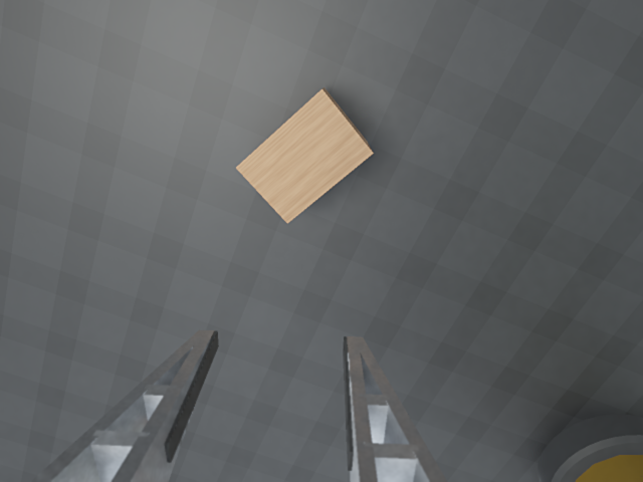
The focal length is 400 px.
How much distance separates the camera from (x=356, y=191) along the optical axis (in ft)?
0.711

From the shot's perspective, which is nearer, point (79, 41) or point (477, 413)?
point (79, 41)

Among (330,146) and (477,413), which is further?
(477,413)

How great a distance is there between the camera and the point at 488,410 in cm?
27.1

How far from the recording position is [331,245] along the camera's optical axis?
0.229 meters

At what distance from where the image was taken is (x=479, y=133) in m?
0.204

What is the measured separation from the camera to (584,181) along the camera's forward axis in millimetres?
211

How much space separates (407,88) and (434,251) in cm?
8.9

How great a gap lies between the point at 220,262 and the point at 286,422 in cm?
12.7

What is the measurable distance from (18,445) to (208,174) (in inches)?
10.23

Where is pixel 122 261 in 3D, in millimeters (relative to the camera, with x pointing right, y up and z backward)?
(-117, -12, -237)

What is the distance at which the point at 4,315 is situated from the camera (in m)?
0.254

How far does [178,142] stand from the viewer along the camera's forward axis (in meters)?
0.210

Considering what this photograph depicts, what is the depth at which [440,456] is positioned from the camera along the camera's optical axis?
0.944 feet

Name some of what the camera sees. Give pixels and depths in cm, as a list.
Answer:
- block (305,157): 17.6 cm

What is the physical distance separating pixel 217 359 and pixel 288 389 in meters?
0.051

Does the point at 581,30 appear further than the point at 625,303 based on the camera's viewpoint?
No

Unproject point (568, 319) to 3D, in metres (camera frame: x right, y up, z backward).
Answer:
(0.149, -0.048, -0.243)
